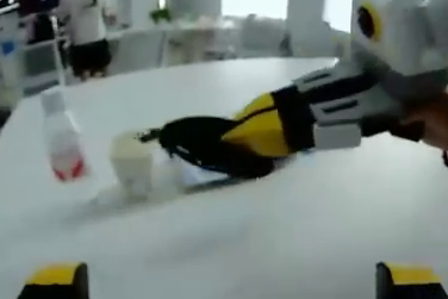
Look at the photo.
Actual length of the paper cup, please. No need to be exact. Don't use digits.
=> Nine centimetres
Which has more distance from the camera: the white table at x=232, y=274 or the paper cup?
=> The paper cup
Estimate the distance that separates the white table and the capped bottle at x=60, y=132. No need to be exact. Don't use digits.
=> Twenty-five centimetres
